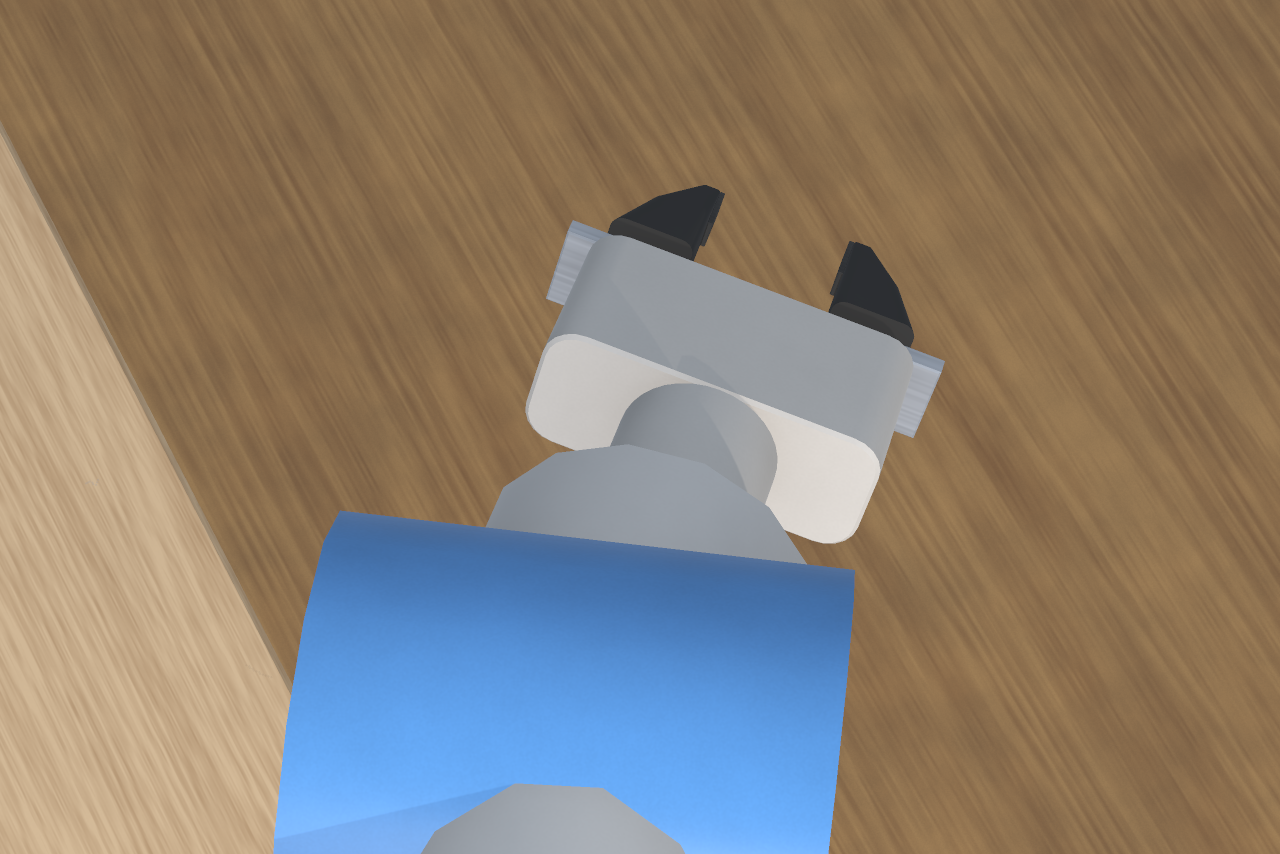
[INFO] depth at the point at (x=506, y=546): 78.8 centimeters
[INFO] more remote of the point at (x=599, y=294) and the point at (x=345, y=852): the point at (x=599, y=294)
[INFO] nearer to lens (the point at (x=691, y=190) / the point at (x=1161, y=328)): the point at (x=691, y=190)
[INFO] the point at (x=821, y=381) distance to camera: 89.9 centimeters
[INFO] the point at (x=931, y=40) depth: 204.6 centimeters
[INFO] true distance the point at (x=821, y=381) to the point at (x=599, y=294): 6.0 centimeters
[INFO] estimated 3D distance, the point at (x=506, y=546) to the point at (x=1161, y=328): 123.0 centimeters
